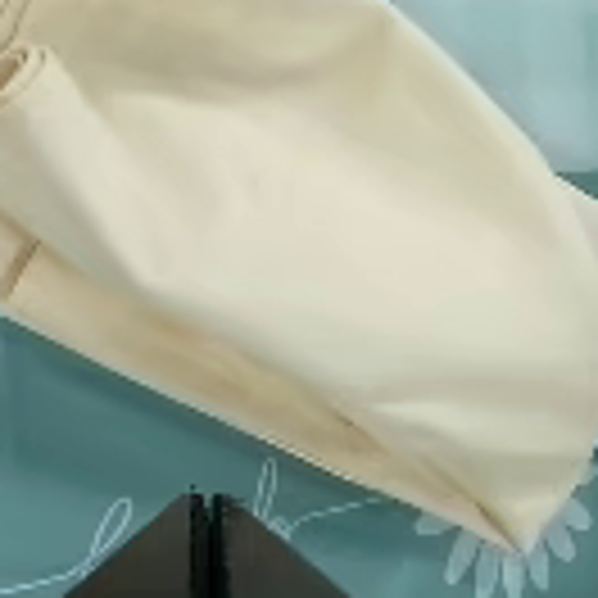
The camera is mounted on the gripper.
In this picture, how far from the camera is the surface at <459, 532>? Around 18.5 in.
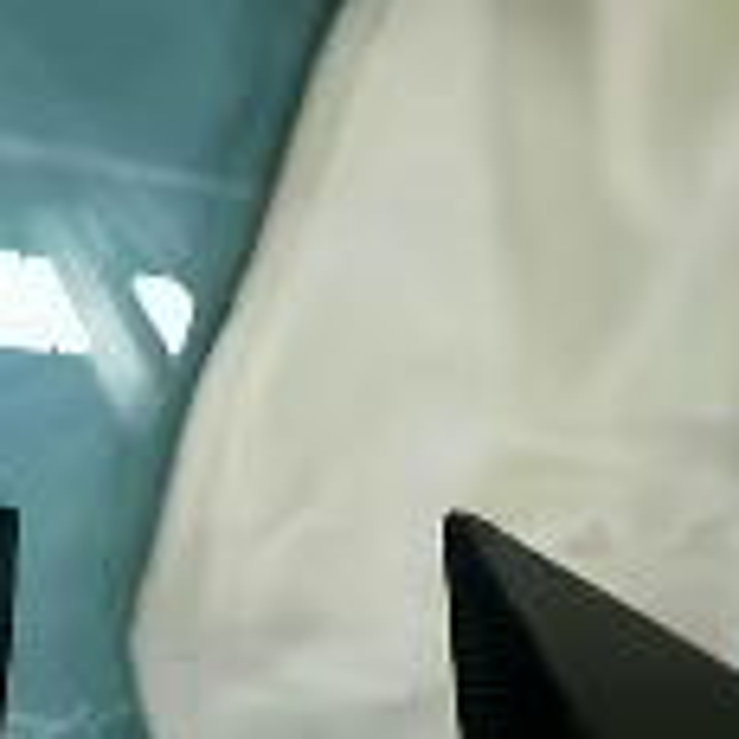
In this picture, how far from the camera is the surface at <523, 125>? Around 9.2 in.
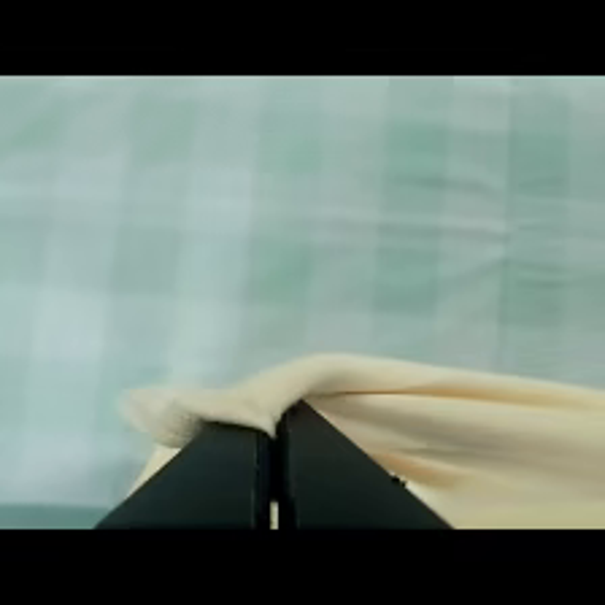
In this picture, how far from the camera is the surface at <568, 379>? Around 15.3 in.
